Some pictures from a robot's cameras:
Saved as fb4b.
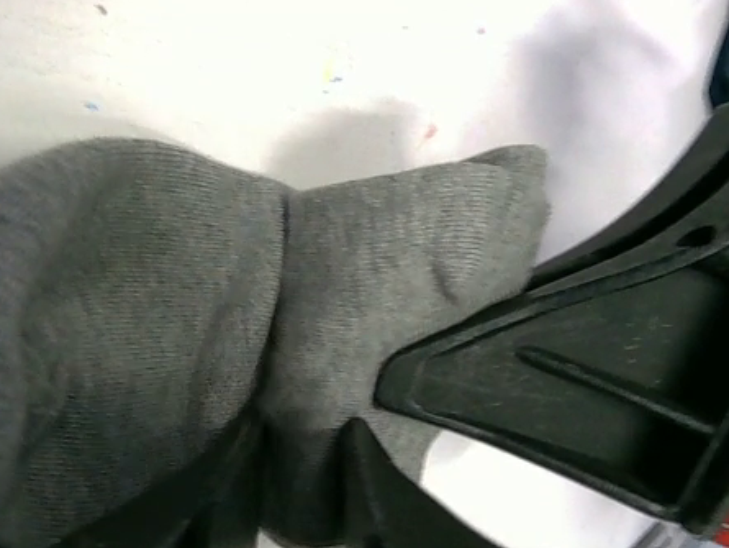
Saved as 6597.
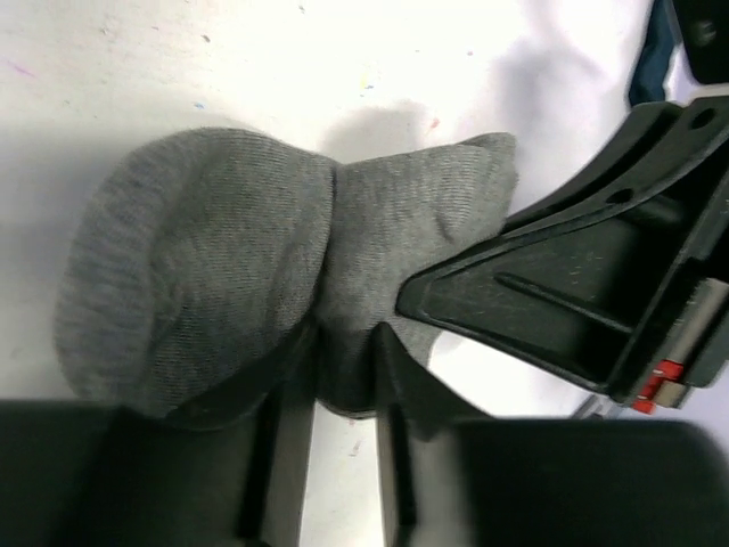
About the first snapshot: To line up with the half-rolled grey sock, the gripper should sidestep left.
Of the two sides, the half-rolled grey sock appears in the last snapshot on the left.
